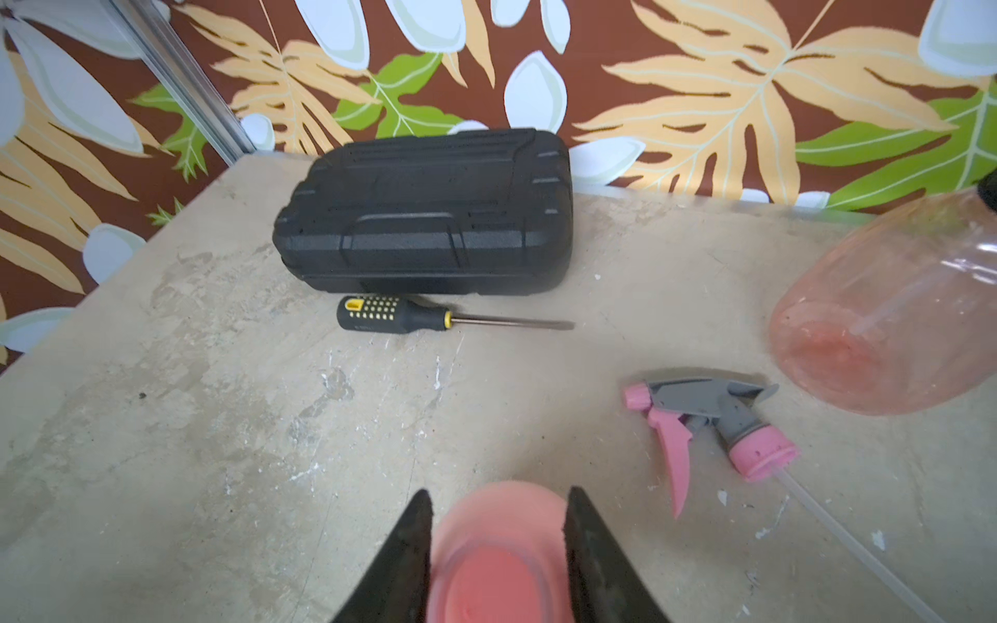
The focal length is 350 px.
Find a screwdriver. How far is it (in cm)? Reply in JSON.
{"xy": [372, 312], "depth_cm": 27.8}
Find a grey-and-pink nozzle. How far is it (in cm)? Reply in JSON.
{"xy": [683, 405], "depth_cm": 21.6}
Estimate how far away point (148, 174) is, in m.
0.463
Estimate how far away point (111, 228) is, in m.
0.440
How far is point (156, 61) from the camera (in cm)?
44.0
